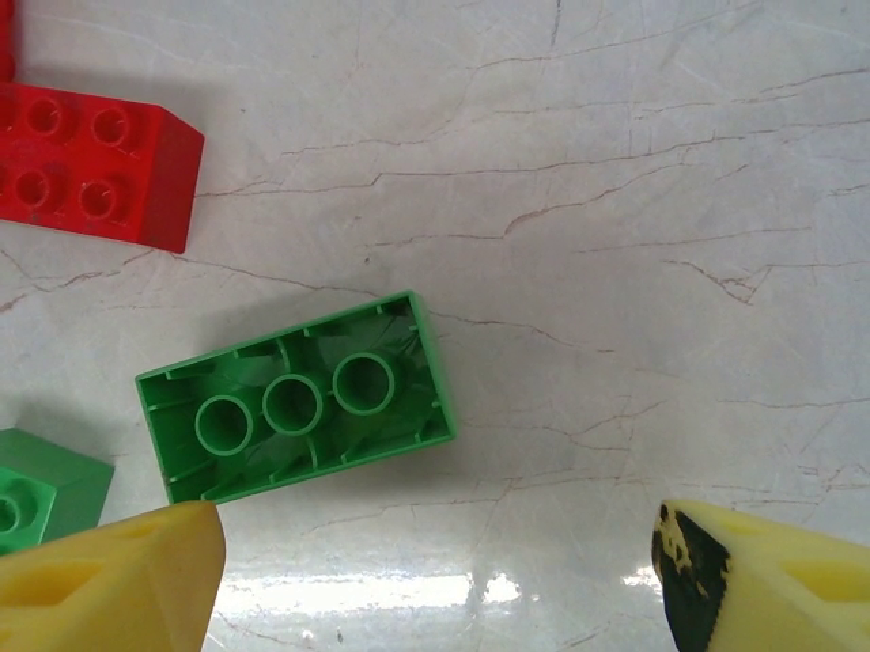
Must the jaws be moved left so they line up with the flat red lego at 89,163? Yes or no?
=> Yes.
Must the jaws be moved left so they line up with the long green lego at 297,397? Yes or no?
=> Yes.
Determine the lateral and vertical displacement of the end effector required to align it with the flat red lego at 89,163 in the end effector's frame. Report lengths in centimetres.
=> left 7.8 / up 5.3
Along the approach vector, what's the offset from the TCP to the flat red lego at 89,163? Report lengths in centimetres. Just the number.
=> 5.5
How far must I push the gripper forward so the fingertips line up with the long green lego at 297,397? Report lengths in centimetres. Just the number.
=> 3.3
